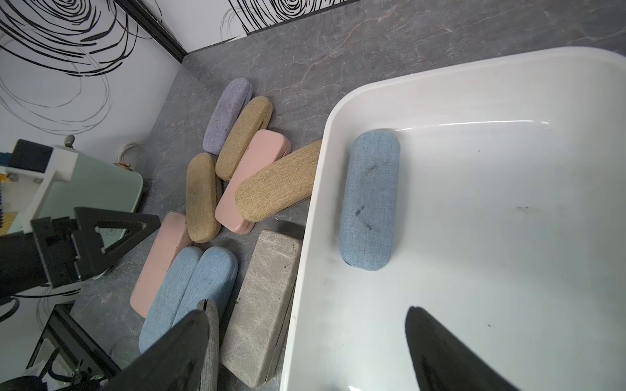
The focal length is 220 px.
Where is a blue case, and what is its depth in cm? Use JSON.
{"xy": [368, 213], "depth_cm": 24.3}
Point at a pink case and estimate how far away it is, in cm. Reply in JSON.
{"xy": [172, 239], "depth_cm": 38.3}
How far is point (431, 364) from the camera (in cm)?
7.8
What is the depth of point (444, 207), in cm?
24.1
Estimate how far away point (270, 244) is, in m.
0.287
